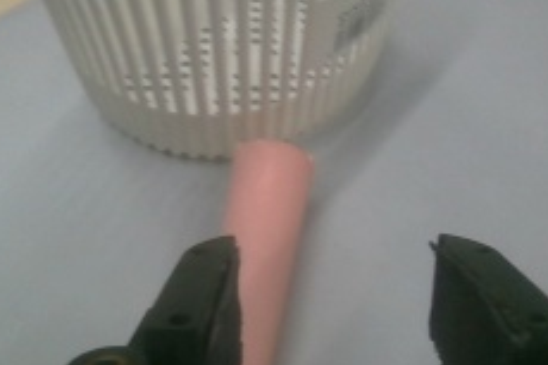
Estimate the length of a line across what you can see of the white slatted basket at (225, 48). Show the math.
Physical span ≈ 12.2 cm
Edge pixels: (72, 58), (375, 58)
Span in pixels = 375 - 72 = 303 px
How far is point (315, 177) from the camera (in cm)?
22.1
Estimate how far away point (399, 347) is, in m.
0.185
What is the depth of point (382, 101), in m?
0.246
